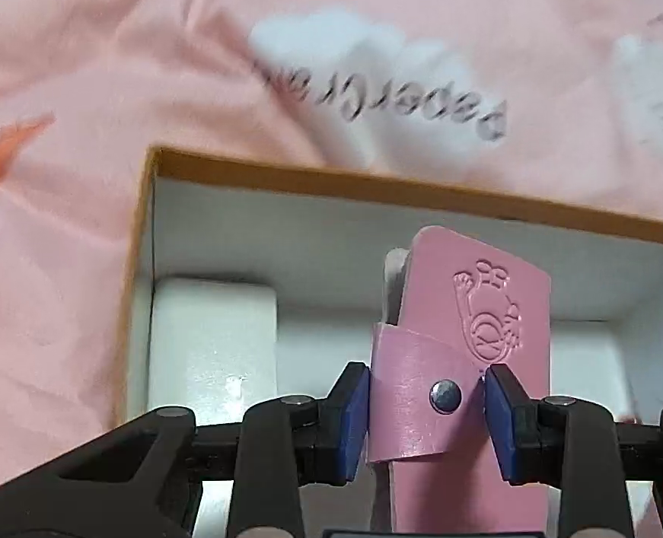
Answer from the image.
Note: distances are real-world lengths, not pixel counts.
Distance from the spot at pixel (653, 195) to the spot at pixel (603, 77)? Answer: 9.8 cm
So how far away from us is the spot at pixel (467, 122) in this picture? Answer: 33.1 cm
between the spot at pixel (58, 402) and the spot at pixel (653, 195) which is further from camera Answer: the spot at pixel (653, 195)
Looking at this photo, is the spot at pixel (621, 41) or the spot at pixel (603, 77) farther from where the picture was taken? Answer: the spot at pixel (621, 41)
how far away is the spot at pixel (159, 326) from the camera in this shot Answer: 25.1 cm
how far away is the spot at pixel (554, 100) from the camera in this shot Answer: 34.5 cm
